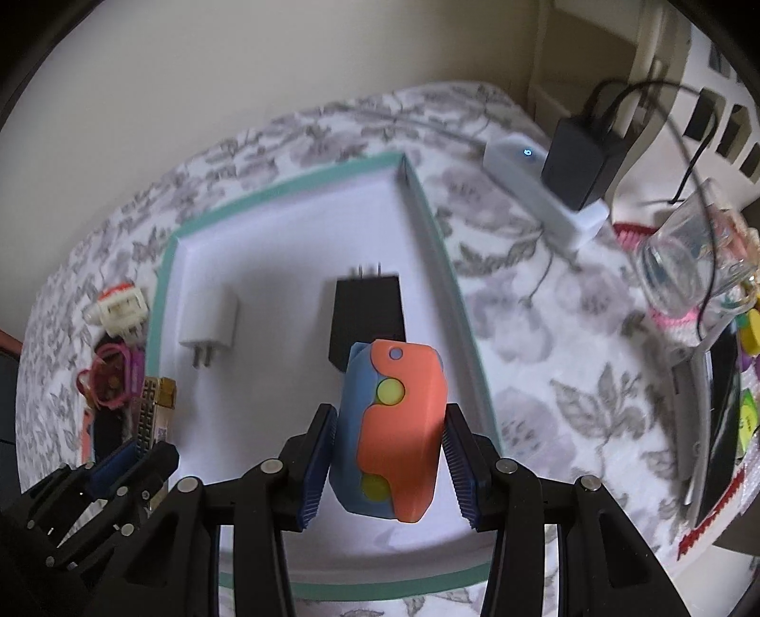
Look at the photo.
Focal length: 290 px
Estimate the orange-and-blue toy's real width, not how big it looks in the image. No need to be exact. Tell me briefly.
Somewhere near 39mm.
Which one is closer up, the orange-and-blue toy or the white charger at 207,326? Tell me briefly.
The orange-and-blue toy, by the look of it.
